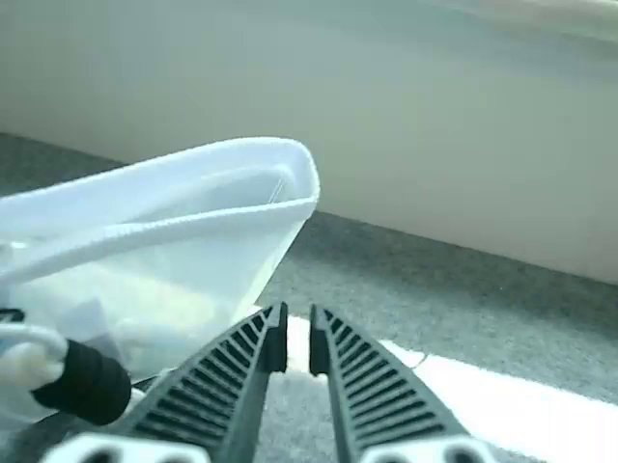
(1) Tell me if the pale wall at [435, 125] is farther away than the spot at pixel [6, 75]. Write 1 for yes and 0 for no.
Solution: 0
(2) Am I right that the spot at pixel [383, 371] is closer to the camera than the spot at pixel [25, 137], or not? Write 1 for yes and 0 for no.
Solution: 1
(3) In this picture, how far from the camera is the spot at pixel [581, 40]? Report lengths in centimetres. Round it. Number only.
Solution: 36
(4) So how far away from us is the spot at pixel [154, 50] in this picture? Report lengths in centimetres. Round it. Number only.
Solution: 46
(5) Quick one: depth of the spot at pixel [357, 195]? Report lengths in centimetres. Round it. Number only.
Solution: 49
